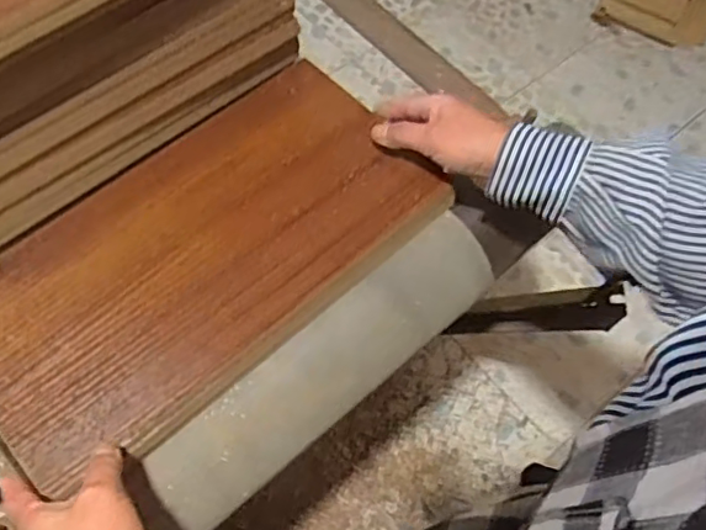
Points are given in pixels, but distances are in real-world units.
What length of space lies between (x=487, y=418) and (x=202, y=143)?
2.845 feet

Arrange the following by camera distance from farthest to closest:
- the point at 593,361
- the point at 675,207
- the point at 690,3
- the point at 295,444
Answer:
the point at 690,3, the point at 593,361, the point at 295,444, the point at 675,207

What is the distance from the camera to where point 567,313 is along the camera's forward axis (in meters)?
0.854

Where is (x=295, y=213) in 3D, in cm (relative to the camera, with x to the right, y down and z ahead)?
(-4.7, -4.1, 56.5)

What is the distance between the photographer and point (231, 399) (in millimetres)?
523

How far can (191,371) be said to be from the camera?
1.635 ft

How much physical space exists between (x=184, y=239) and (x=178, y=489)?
18.9 centimetres

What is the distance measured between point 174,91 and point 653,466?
44.8cm

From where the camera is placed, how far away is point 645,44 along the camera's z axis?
1906mm

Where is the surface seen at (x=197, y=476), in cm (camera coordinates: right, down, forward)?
(-11.4, 15.5, 51.0)

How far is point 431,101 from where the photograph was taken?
1.867 feet

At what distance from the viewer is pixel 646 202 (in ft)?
1.590

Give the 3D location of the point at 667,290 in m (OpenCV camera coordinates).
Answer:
(0.220, 0.018, 0.492)

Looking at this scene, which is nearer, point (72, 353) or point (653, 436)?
point (653, 436)

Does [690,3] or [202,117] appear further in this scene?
[690,3]

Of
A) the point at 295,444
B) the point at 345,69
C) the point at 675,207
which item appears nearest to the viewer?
the point at 675,207

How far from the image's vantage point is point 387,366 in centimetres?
57.9

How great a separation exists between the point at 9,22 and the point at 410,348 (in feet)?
1.230

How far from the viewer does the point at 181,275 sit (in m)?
0.534

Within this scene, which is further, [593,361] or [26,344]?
[593,361]

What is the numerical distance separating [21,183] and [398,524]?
2.895ft

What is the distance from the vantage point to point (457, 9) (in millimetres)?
1873

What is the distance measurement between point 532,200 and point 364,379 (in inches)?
7.66
